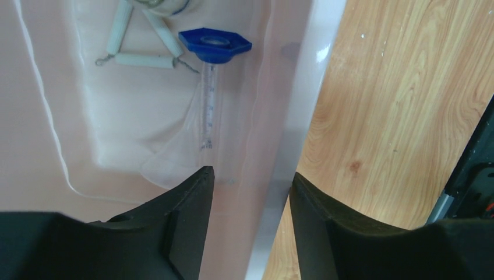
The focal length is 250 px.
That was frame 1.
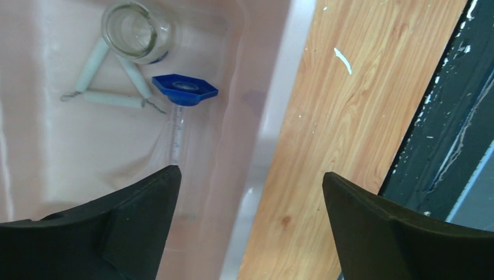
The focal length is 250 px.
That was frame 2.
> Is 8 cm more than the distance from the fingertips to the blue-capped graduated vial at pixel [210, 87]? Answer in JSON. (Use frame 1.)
{"result": false}
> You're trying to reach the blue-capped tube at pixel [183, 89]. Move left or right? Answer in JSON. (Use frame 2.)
{"result": "left"}
